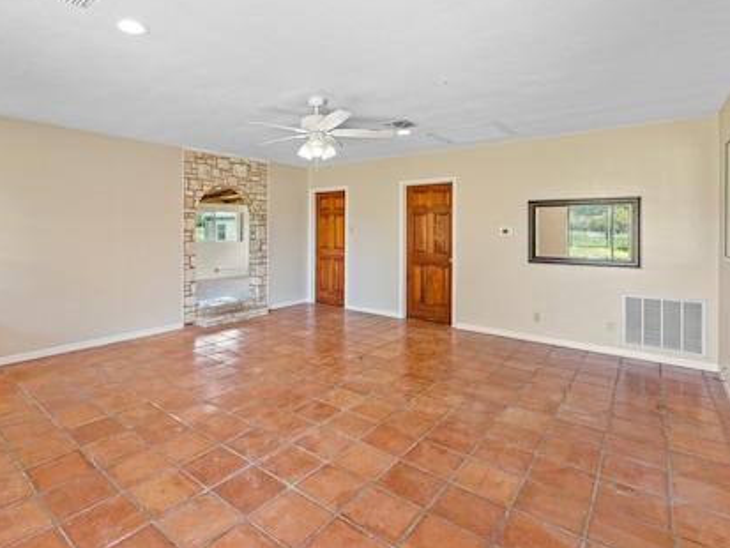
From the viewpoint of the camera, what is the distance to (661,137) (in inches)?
186

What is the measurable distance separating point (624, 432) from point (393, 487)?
5.89ft

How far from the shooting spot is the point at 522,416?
3343 millimetres

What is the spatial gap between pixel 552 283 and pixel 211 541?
15.4 feet

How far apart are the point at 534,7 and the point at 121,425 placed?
360 cm

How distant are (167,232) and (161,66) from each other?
2927 millimetres

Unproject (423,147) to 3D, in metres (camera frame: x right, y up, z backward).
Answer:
(0.73, 1.75, -5.78)

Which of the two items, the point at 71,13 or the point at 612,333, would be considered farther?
the point at 612,333

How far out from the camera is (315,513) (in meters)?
2.08

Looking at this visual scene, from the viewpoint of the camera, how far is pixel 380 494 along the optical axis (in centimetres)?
228

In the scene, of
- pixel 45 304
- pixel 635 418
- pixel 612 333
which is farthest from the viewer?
pixel 612 333

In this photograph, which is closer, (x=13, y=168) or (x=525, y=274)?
(x=13, y=168)

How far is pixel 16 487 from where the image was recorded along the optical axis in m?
2.04

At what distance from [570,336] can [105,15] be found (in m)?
5.41

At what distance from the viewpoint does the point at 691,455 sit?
2.93 m

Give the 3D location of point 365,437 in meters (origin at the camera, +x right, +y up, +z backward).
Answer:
(-0.04, -1.07, -2.84)

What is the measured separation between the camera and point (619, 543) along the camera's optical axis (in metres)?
2.10

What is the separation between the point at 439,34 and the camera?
247 cm

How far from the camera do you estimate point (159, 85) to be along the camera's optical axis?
305cm

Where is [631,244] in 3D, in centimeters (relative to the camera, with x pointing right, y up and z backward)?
(280, 34, -498)

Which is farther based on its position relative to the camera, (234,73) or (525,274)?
(525,274)

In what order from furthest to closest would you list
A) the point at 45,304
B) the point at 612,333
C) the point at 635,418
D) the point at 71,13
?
the point at 612,333 > the point at 45,304 > the point at 635,418 > the point at 71,13

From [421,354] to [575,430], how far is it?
6.00 ft
